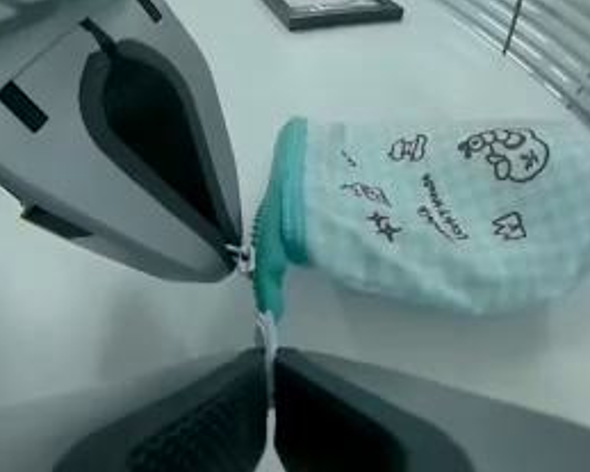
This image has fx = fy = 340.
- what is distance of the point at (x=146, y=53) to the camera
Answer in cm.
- 9.9 cm
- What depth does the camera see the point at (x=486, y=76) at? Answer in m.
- 0.325 m
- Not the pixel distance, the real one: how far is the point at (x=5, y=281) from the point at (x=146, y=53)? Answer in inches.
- 6.8 in
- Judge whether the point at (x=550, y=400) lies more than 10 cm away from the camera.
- yes
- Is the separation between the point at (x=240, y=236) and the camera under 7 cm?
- no
